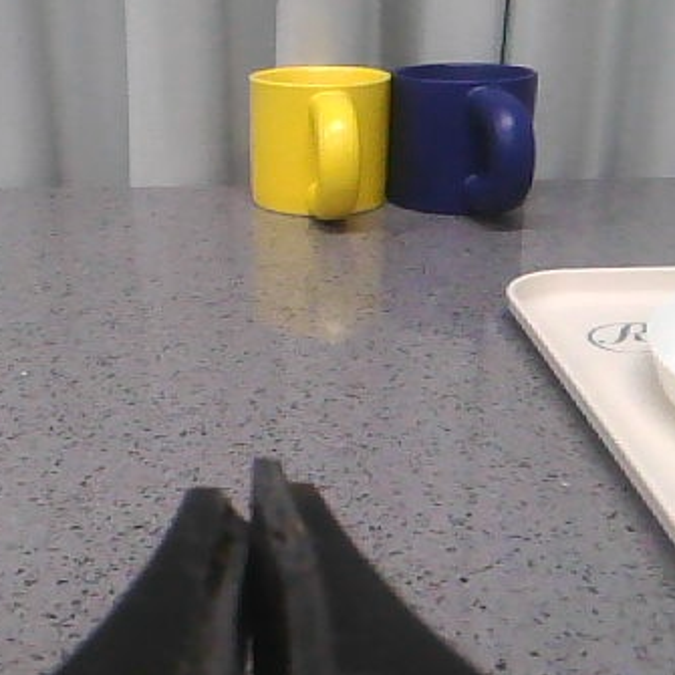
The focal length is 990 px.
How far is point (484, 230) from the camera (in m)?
0.574
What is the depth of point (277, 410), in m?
0.362
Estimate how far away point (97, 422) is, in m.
0.354
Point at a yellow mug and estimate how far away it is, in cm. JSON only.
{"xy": [317, 144], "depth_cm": 56.2}
